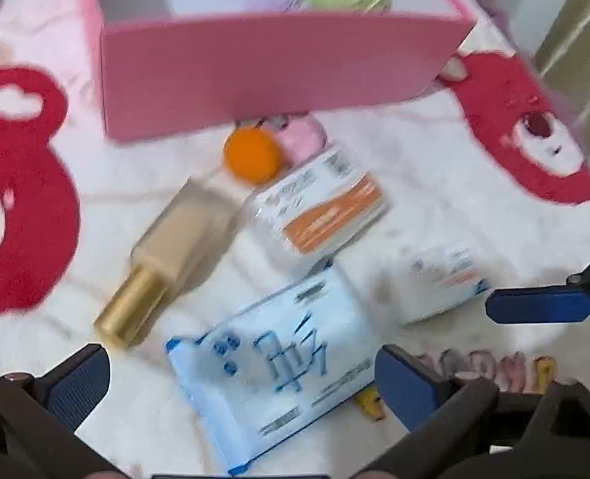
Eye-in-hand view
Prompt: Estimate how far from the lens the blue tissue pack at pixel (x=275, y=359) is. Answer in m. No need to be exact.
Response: 0.25 meters

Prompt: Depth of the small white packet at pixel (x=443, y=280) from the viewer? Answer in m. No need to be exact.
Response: 0.30 meters

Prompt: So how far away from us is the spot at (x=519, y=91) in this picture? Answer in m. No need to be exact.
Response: 0.46 meters

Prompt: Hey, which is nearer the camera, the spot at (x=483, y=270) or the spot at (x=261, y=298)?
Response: the spot at (x=261, y=298)

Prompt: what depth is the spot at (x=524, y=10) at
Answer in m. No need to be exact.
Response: 0.90 meters

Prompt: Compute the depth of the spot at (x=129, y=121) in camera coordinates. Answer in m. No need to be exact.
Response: 0.28 meters

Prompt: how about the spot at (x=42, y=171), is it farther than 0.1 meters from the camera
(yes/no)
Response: yes

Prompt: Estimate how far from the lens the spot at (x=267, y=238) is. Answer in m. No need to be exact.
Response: 0.29 meters

